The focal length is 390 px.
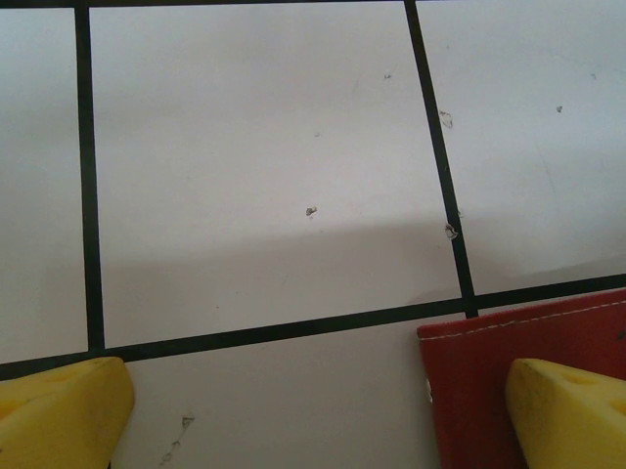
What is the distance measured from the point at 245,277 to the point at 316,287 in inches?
0.76

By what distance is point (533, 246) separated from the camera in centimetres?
11.5

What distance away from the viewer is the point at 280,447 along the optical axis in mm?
96

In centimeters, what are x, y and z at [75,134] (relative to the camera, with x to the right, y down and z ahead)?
(-6.4, -2.8, 10.4)

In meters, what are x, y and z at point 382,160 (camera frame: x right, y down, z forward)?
(0.021, -0.022, 0.114)

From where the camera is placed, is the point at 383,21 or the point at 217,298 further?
the point at 383,21

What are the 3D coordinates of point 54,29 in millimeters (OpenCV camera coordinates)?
(-72, -58, 108)

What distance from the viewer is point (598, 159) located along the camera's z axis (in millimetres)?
123

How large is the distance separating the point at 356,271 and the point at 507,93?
3.03 inches

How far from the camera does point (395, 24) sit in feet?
0.402

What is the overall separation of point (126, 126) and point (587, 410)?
0.403 feet

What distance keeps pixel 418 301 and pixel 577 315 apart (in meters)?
0.042

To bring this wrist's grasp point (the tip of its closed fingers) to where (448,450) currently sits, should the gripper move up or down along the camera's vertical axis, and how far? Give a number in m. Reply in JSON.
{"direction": "down", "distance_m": 0.019}

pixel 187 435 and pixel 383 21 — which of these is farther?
pixel 383 21

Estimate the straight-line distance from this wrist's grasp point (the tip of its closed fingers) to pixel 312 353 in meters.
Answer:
0.009

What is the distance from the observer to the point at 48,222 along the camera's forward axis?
0.324 ft

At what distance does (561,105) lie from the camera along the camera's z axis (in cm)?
12.5

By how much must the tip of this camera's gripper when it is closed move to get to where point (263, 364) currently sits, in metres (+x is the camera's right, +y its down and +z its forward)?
(-0.014, -0.001, 0.006)

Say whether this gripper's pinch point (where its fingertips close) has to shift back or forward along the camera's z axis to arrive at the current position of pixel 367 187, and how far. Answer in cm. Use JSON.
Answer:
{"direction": "forward", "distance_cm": 1.8}

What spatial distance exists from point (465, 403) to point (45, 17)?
0.155m

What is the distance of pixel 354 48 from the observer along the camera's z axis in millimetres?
119

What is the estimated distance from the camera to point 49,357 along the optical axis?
0.306ft

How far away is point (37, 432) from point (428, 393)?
0.285ft

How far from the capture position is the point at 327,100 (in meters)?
0.115
